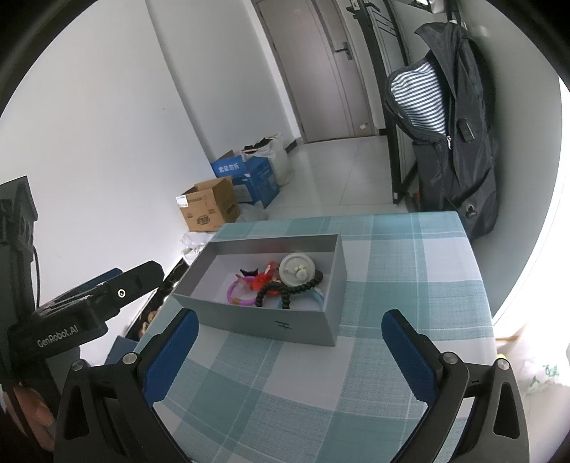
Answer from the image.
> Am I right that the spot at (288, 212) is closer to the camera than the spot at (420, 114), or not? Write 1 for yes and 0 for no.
0
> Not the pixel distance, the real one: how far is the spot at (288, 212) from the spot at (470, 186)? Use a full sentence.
The direct distance between the spot at (288, 212) and the spot at (470, 186) works out to 41 inches.
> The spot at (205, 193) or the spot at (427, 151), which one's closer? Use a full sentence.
Between the spot at (427, 151) and the spot at (205, 193), the one that comes first in depth is the spot at (427, 151).
